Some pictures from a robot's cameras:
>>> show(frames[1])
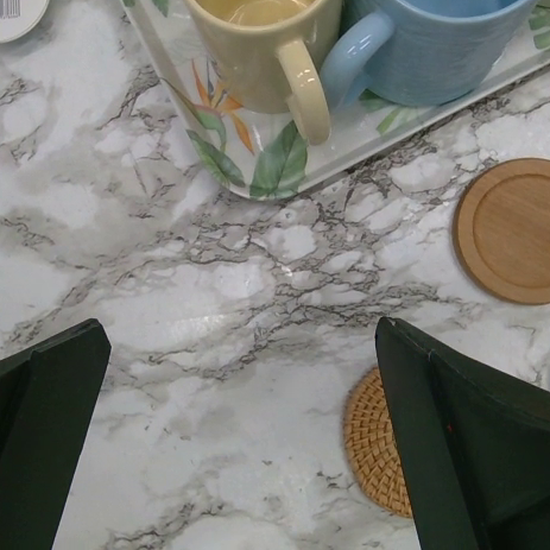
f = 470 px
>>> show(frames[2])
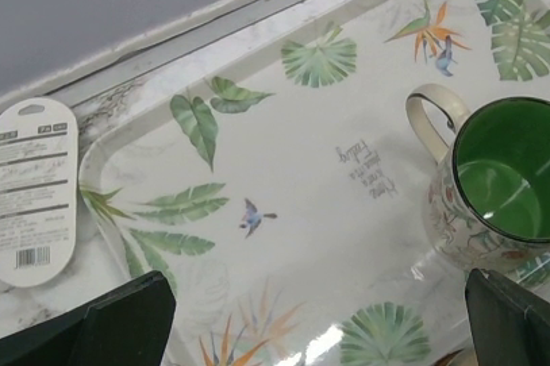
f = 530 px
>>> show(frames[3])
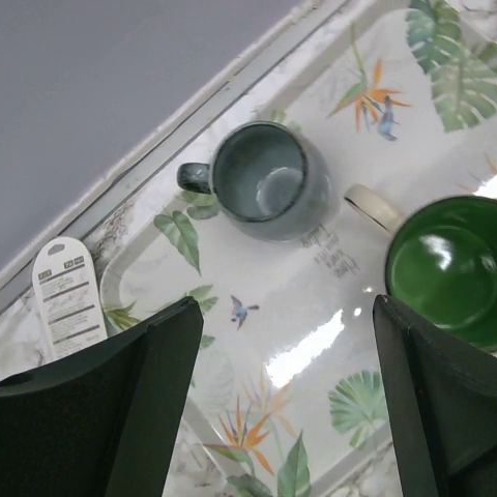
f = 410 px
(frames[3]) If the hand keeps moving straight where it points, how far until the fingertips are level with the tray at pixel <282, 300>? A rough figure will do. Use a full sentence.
The approach depth from the fingertips to the tray at pixel <282, 300> is about 0.13 m.
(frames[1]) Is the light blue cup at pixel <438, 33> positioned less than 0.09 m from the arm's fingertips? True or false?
false
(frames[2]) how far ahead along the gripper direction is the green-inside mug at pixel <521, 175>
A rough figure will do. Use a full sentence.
The remaining forward travel before the fingers are even with the green-inside mug at pixel <521, 175> is 0.22 m.
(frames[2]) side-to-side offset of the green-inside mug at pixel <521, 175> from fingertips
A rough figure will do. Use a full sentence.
Taken left-right from the claw, the green-inside mug at pixel <521, 175> is located 0.16 m right.
